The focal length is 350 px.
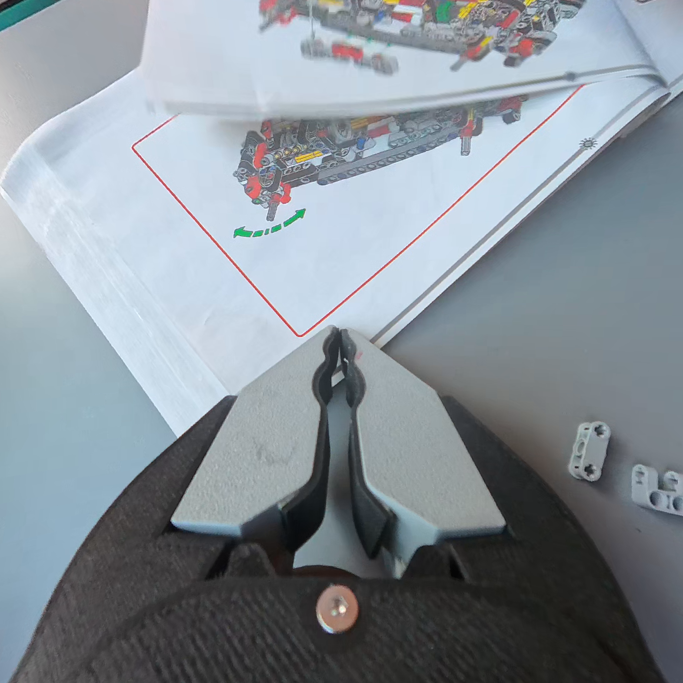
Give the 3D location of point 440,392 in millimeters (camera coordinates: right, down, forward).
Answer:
(42, 23, 148)

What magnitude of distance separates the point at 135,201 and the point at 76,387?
9.1cm

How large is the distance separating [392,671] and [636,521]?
0.14 meters

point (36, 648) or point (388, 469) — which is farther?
point (388, 469)

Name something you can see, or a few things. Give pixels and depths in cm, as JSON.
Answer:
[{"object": "grey table", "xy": [579, 286], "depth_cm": 16.0}, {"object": "open instruction booklet", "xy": [330, 263], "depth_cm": 15.5}]

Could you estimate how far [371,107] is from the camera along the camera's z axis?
175mm

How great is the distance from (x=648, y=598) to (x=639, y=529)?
24 millimetres

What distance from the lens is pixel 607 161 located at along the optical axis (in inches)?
7.03

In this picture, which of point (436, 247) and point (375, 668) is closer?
point (375, 668)

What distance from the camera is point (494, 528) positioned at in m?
0.06

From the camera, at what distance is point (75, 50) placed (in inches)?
8.26

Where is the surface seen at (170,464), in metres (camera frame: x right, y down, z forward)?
(-0.037, 0.027, 0.075)

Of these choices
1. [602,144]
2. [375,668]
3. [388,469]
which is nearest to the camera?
[375,668]

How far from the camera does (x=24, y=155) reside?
183 mm

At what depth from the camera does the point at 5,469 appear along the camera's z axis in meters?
0.14

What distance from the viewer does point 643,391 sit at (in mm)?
145

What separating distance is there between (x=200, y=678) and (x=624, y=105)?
0.23 m

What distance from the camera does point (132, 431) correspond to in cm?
14.7
